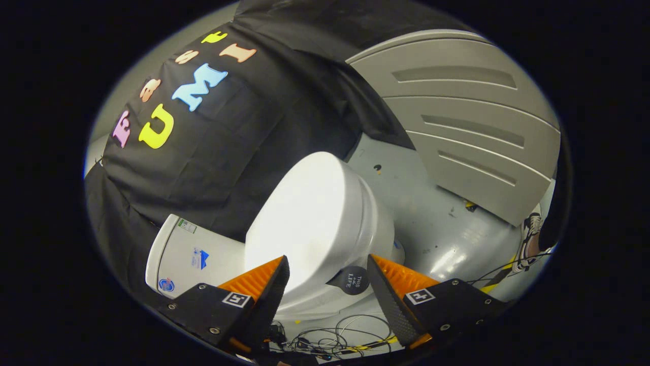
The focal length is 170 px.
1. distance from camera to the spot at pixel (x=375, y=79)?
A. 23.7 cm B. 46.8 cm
A. 23.7 cm
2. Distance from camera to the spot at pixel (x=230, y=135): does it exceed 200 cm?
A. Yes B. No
B. No
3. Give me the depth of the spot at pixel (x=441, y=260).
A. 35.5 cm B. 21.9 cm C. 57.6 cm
A. 35.5 cm
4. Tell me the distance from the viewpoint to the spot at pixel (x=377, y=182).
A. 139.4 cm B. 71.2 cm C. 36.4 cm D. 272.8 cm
B. 71.2 cm
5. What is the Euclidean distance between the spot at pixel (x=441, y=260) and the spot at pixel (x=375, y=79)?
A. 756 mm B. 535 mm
B. 535 mm
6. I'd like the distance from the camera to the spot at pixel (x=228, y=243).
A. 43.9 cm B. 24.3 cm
A. 43.9 cm
